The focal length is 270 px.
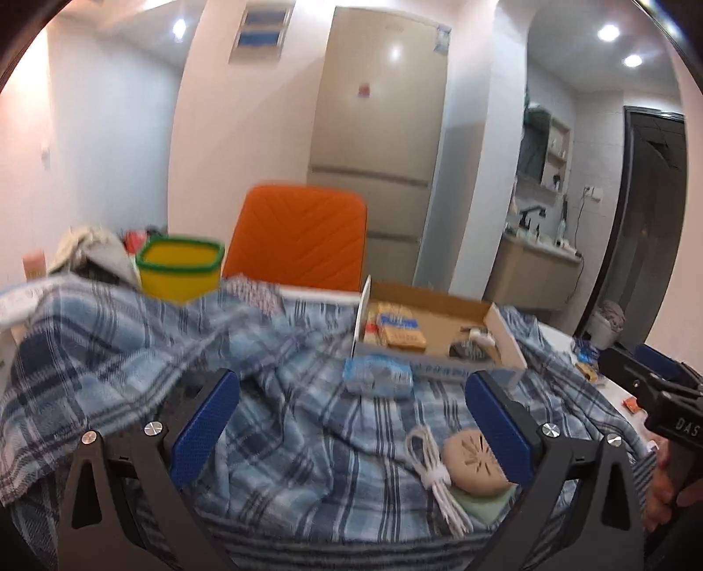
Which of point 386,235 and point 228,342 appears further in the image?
point 386,235

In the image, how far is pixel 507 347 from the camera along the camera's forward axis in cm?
36.0

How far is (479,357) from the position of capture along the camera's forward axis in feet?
1.102

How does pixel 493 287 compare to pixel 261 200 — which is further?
pixel 493 287

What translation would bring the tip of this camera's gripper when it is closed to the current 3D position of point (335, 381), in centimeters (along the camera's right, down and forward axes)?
(-1.7, 6.7, 16.7)

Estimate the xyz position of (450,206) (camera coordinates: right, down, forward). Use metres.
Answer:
(0.545, -0.471, 1.348)

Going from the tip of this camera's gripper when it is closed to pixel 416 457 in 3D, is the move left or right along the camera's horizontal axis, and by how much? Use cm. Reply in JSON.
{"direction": "right", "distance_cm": 5.9}

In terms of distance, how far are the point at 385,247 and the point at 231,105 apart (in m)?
1.222

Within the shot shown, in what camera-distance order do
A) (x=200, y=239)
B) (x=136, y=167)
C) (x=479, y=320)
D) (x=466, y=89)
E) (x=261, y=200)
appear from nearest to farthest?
(x=200, y=239) → (x=479, y=320) → (x=261, y=200) → (x=466, y=89) → (x=136, y=167)

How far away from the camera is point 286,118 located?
1.255m

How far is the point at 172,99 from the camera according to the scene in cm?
206.9

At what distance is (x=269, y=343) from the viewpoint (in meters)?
0.307

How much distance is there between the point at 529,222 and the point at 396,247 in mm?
1259

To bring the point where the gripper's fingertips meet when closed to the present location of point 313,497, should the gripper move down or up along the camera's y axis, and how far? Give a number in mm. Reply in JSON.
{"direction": "down", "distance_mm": 117}

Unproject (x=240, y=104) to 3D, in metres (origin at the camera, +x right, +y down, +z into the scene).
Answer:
(-0.632, -1.082, 1.172)

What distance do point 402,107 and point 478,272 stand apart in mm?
894

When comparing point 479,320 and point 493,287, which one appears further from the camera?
point 493,287

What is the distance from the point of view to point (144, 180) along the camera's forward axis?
2.213m

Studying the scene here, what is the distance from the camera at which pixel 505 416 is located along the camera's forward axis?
0.071 m

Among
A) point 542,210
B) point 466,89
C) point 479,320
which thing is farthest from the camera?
point 542,210

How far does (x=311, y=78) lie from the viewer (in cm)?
115.9

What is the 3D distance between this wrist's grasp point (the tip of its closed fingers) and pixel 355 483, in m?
0.130

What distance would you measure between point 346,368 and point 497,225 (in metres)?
1.262

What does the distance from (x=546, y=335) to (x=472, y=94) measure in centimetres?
129.8

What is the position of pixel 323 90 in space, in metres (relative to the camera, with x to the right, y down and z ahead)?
(-0.104, -0.775, 0.815)

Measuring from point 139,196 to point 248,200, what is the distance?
275.5 centimetres

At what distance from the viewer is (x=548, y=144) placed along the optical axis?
1.355 metres
